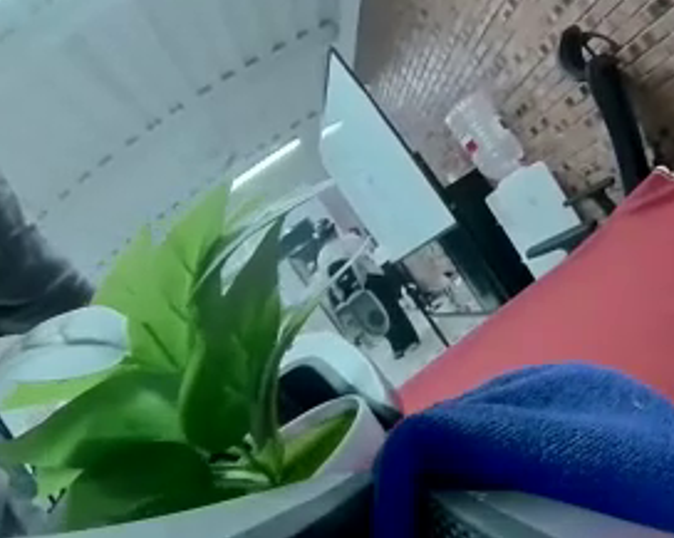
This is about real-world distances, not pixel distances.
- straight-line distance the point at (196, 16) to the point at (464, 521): 3.17 m
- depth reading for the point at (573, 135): 1.51 m
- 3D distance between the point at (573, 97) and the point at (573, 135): 0.20 m
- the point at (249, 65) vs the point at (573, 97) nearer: the point at (573, 97)
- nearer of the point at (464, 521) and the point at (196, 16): the point at (464, 521)
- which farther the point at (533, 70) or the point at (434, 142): the point at (434, 142)
